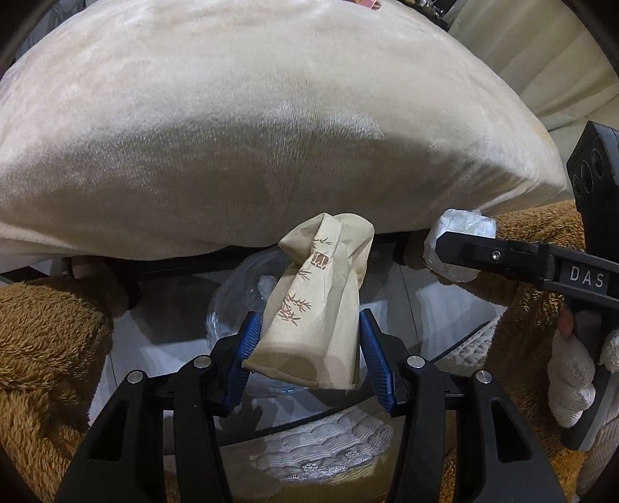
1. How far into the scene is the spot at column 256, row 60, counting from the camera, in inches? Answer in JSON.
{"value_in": 4.0}
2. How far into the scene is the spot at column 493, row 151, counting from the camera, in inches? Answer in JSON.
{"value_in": 7.4}
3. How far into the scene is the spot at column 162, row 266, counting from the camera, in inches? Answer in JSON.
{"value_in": 17.6}
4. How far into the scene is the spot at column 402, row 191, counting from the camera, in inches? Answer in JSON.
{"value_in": 8.0}
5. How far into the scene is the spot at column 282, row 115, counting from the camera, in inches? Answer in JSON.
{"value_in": 4.4}
